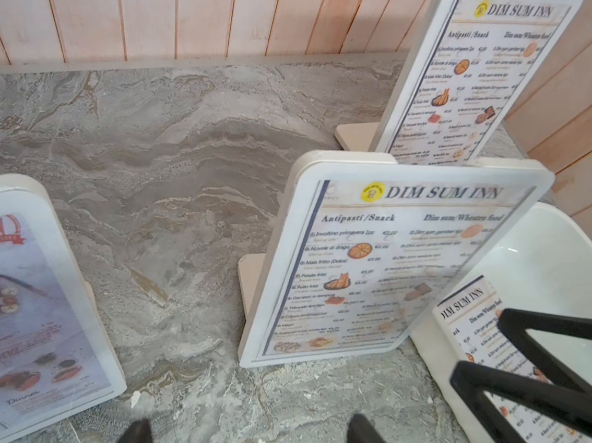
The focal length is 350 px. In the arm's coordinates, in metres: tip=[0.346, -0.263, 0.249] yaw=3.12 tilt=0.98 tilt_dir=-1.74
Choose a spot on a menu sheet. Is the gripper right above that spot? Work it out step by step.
Menu sheet: at (468, 313)
Where the gripper would land: (191, 433)
Offset right in the picture ≈ 0.302 m
Offset up in the picture ≈ 0.110 m
Picture right, in the arm's axes = (cos(yaw), sin(yaw)) = (cos(3.12), sin(3.12)) = (-1.000, 0.022)
Picture up, in the arm's axes = (-sin(yaw), cos(yaw)) = (-0.022, -1.000)
Move = offset right · picture right + offset up · picture up = 0.302 · (-1.000, 0.022) + 0.110 · (-0.022, -1.000) = (-0.304, -0.103) m
New position = tip + move = (0.346, -0.263) + (-0.304, -0.103) = (0.042, -0.366) m
Length of the move = √((-0.304)² + (-0.103)²) = 0.321 m
Lined up (within 0.02 m)? 0.321 ≥ 0.02, so no
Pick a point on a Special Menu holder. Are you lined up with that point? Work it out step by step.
Special Menu holder: at (492, 33)
Where the gripper would land: (191, 433)
Offset right in the picture ≈ 0.239 m
Offset up in the picture ≈ 0.298 m
Picture right, in the arm's axes = (cos(yaw), sin(yaw)) = (cos(3.12), sin(3.12)) = (-1.000, 0.022)
Picture up, in the arm's axes = (-sin(yaw), cos(yaw)) = (-0.022, -1.000)
Move = offset right · picture right + offset up · picture up = 0.239 · (-1.000, 0.022) + 0.298 · (-0.022, -1.000) = (-0.246, -0.293) m
New position = tip + move = (0.346, -0.263) + (-0.246, -0.293) = (0.100, -0.556) m
Length of the move = √((-0.246)² + (-0.293)²) = 0.383 m
Lined up (within 0.02 m)? 0.383 ≥ 0.02, so no
